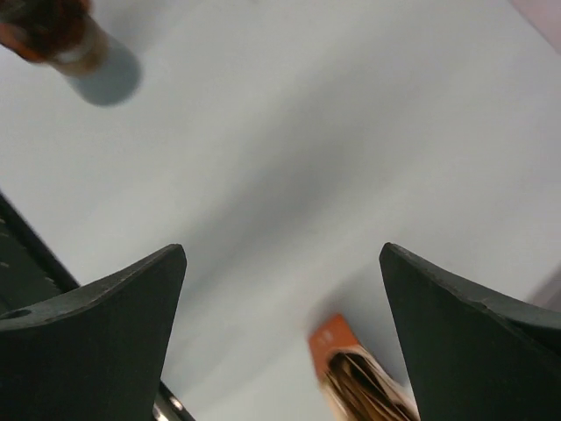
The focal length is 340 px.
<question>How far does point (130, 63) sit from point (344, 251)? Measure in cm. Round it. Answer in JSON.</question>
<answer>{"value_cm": 38}</answer>
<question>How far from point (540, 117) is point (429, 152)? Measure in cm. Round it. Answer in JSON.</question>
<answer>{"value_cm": 17}</answer>
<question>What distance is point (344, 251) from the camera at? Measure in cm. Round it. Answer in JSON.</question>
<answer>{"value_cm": 45}</answer>
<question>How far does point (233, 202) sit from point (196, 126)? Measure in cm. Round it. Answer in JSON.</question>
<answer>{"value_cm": 11}</answer>
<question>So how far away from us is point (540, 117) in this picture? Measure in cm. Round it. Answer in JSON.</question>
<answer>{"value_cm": 47}</answer>
